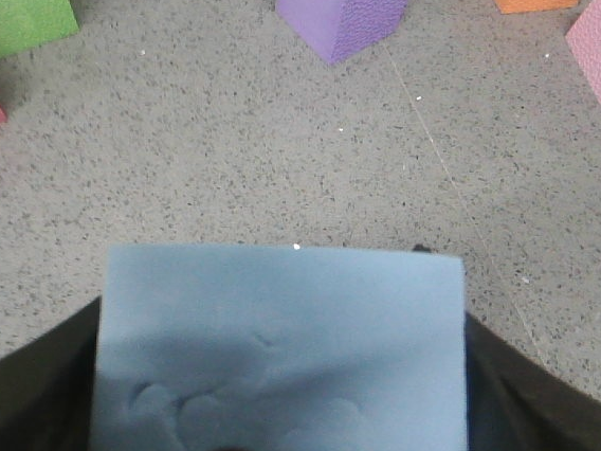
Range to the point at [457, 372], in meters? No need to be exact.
about 0.08 meters
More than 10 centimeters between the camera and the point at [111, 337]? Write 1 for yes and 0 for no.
0
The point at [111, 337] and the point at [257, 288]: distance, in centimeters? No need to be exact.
about 2 centimeters
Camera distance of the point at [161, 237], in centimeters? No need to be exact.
about 27 centimeters
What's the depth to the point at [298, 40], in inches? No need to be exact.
about 13 inches
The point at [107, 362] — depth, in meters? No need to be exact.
about 0.08 meters
